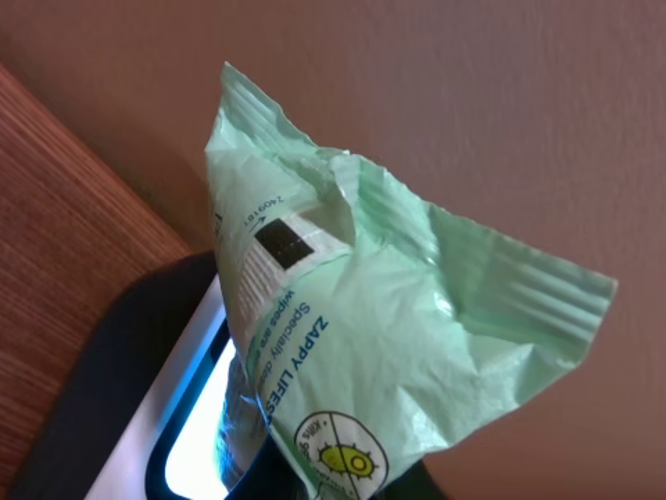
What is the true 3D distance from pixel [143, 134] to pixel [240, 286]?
15.4cm.
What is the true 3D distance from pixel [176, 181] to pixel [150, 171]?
1.3cm.
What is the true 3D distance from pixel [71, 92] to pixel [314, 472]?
19.8cm.
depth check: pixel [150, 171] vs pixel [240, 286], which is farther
Pixel [150, 171].
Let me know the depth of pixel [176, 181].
22.5cm.
